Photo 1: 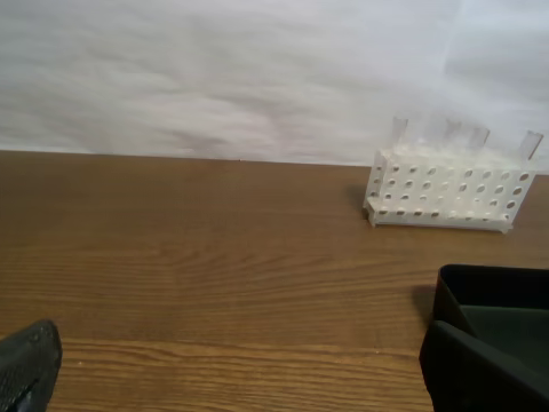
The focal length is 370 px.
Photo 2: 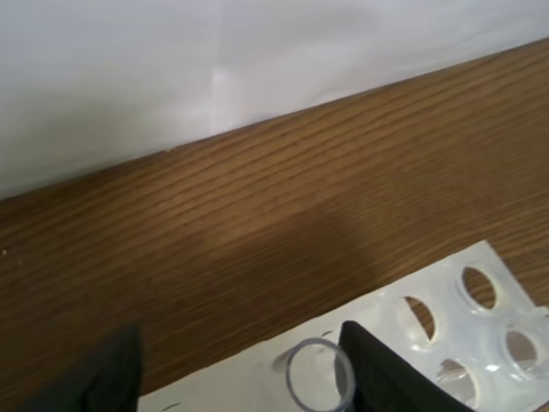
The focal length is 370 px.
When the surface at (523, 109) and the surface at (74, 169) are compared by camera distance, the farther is the surface at (523, 109).
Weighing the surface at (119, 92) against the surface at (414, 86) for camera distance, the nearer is the surface at (119, 92).
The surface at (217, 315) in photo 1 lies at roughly 13.0 inches from the camera.
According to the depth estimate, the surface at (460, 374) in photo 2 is 5.2 inches from the camera.
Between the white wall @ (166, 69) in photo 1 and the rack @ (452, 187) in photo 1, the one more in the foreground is the rack.
